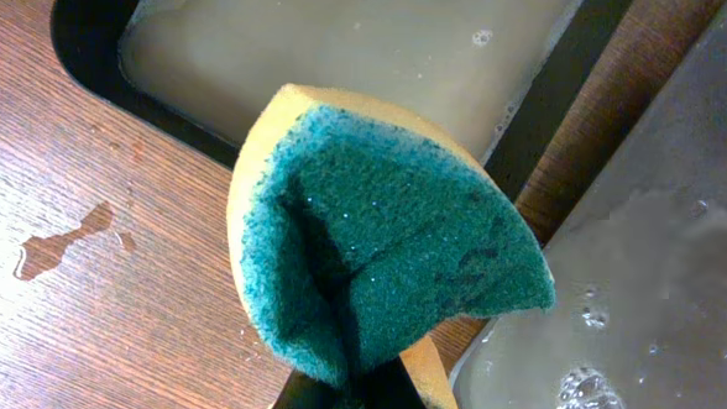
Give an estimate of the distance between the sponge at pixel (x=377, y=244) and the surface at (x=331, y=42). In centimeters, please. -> ~14.8 cm
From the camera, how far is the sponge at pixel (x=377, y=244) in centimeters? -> ~7.1 cm
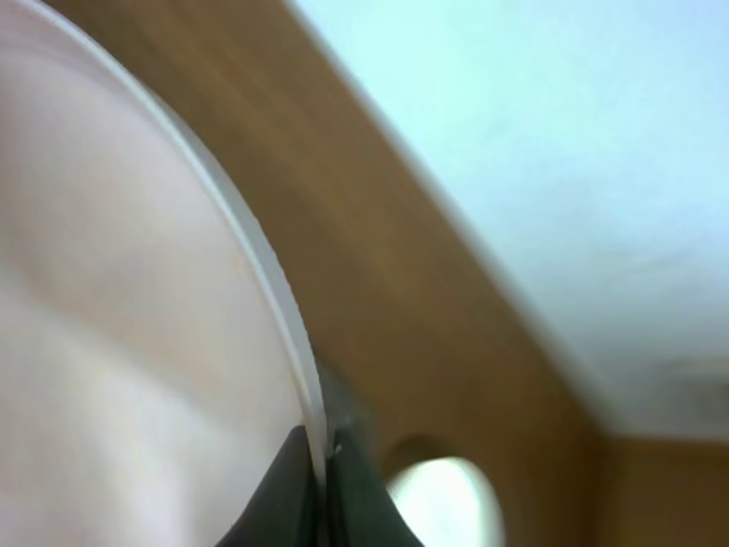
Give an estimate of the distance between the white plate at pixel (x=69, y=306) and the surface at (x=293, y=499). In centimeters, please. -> ~8.2 cm
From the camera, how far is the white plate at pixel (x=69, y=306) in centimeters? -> ~11.4 cm
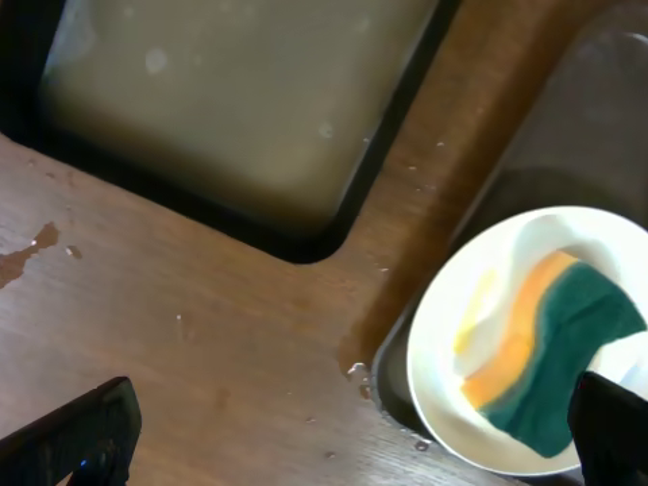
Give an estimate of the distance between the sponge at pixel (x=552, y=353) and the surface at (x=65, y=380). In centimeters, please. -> ~30.5 cm
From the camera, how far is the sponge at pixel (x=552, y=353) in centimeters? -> ~25.3 cm
